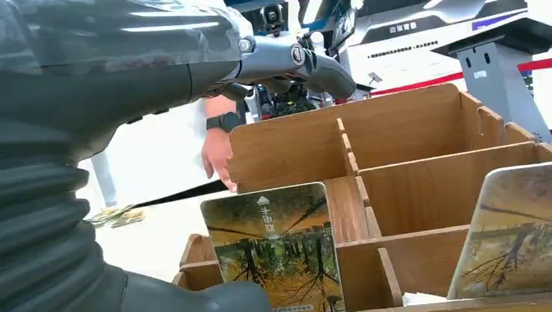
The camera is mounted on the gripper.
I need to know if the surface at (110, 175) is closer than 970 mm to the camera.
yes
